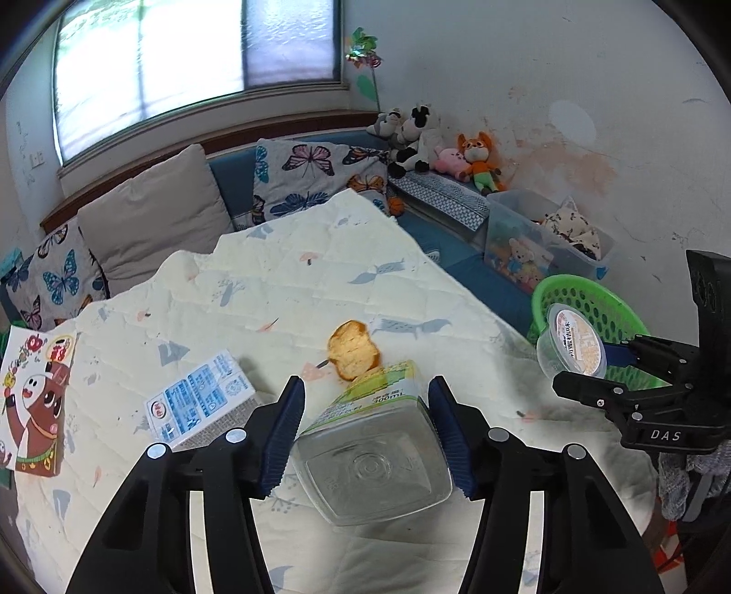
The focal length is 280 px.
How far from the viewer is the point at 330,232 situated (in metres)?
0.461

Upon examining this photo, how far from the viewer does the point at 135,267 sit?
2.589 ft

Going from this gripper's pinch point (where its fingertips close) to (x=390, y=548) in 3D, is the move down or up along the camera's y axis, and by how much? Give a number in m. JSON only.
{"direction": "down", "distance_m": 0.145}

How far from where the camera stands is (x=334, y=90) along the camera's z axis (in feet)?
4.920

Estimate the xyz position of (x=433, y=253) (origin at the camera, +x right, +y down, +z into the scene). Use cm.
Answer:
(24.3, -20.3, 96.1)

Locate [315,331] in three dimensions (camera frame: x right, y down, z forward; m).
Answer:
(-0.055, 0.024, 0.315)

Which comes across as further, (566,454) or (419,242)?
(419,242)

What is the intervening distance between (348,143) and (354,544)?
137.6cm

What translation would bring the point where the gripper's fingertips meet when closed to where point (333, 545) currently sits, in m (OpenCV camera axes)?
(-0.024, 0.143, 0.026)

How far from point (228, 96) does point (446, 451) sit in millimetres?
1991

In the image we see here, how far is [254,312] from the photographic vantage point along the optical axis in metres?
0.335

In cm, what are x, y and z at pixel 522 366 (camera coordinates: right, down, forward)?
(17.7, 6.2, 27.5)

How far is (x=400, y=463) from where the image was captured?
0.298ft

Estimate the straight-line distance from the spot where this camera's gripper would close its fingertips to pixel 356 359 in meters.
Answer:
0.134

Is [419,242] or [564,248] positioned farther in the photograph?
[419,242]

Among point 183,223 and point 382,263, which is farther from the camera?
point 183,223

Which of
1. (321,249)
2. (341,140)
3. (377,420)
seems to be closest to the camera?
(377,420)

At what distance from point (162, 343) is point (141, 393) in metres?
0.075

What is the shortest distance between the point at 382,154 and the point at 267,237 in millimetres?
974

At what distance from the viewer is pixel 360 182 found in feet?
3.653

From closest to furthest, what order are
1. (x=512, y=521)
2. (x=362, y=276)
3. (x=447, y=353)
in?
1. (x=512, y=521)
2. (x=447, y=353)
3. (x=362, y=276)

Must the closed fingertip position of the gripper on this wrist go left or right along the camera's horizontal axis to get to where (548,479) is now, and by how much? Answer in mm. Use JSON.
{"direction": "right", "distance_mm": 52}

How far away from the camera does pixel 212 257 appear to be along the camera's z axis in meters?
0.423

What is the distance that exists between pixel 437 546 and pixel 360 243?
412 millimetres

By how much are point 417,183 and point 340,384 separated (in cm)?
112.4

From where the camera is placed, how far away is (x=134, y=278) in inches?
31.44

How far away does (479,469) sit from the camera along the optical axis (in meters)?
0.063
